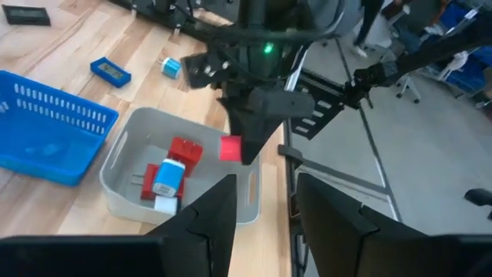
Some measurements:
Looking at the picture, are the fingertips to the right or to the left of the blue-and-white charger?
right
Would translating the gripper in the image's +x direction increase its horizontal distance from the red block at x=183, y=151?
yes
